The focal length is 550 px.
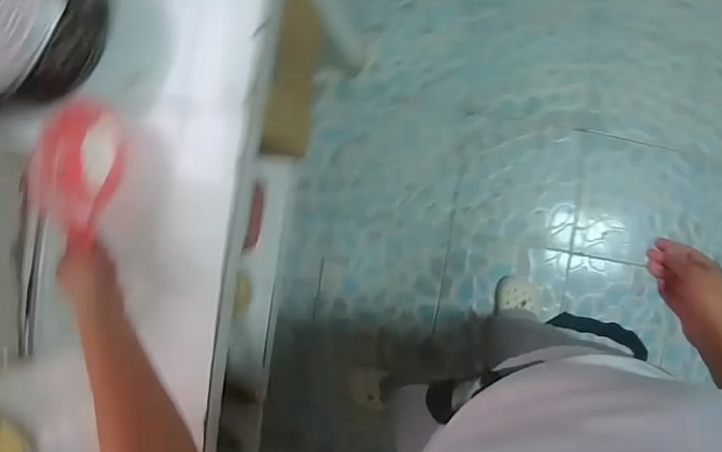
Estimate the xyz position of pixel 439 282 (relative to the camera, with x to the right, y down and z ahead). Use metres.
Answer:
(0.191, 0.136, 1.317)

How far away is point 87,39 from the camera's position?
573mm

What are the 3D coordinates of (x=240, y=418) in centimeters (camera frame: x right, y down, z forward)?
(-21.2, 34.1, 91.2)

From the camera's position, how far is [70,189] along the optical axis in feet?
2.031

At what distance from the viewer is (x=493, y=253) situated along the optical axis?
4.239 feet

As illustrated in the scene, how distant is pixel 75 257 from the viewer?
1.681 feet

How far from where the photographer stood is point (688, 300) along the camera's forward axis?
1.451 feet

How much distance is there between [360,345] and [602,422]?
111.3 centimetres

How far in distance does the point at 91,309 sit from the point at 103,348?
47mm

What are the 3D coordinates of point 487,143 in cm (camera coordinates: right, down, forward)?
(31.0, -20.1, 130.4)

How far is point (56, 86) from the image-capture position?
0.562 meters

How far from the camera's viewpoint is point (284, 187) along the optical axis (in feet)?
3.126

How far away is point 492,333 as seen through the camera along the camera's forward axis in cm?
125.3

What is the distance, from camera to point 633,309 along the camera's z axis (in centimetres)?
119.8
